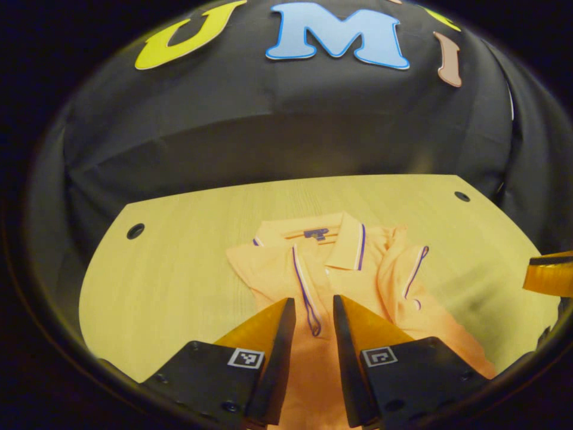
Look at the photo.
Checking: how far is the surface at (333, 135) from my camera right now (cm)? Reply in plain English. 44.7 cm or so.
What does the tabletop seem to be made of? It seems to be made of light wood or a wood-look laminate.
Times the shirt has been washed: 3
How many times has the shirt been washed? The shirt has been washed 3 times.
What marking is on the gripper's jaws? Each jaw has a small square black-and-white marker on it.
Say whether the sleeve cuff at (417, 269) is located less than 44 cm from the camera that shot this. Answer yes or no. yes
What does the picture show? A gripper with two jaws is over an orange collared shirt lying on a table, with a dark cloth backdrop carrying colourful letters behind it.
